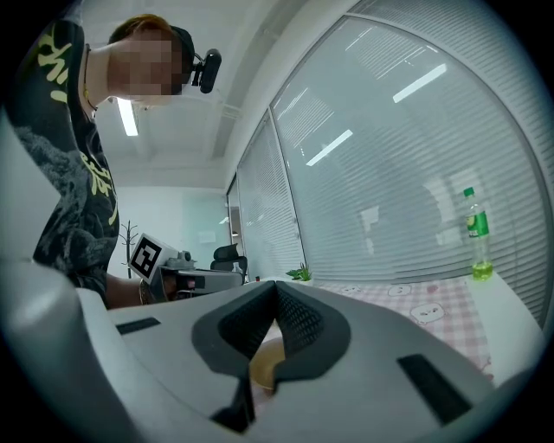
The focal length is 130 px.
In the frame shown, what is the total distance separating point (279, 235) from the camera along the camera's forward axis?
0.998 meters

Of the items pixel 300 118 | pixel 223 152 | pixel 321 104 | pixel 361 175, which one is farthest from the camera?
pixel 223 152

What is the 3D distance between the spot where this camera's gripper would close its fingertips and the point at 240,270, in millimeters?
743

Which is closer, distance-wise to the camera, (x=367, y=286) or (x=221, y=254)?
(x=367, y=286)

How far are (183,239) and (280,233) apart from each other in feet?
6.791

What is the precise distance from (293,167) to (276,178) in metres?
0.217

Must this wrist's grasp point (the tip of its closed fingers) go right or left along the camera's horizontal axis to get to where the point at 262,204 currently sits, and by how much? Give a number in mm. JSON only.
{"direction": "left", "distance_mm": 142}

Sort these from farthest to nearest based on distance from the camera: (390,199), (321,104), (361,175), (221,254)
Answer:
(221,254) > (321,104) > (361,175) > (390,199)

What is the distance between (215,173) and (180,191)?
2.897 feet

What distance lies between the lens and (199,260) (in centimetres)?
209.1

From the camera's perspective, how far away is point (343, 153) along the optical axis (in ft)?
1.763

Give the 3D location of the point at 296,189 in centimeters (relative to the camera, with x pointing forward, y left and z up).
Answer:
(82.6, -11.7, 19.9)

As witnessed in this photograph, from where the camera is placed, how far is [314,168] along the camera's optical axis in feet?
2.274

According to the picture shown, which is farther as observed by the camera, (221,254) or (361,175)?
(221,254)

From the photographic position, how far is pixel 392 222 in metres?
0.388

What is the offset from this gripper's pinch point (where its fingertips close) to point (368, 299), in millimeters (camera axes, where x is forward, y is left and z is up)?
(218, -290, -200)

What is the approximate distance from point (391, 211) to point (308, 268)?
1.762ft

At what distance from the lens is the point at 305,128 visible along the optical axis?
0.718m

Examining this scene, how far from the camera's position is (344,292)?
431mm

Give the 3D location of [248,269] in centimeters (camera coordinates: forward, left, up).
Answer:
(159.5, 39.2, -64.4)

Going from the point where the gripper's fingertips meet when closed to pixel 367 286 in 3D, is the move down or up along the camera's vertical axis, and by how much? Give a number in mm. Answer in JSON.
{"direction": "down", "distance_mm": 209}

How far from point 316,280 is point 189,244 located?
2.329 meters

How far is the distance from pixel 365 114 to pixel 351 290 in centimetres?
74.0

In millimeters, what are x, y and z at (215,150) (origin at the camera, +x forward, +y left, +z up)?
(2760, 1511, 1685)

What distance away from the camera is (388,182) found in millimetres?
390

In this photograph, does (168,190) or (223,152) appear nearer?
(168,190)

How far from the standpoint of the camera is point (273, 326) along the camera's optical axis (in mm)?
311
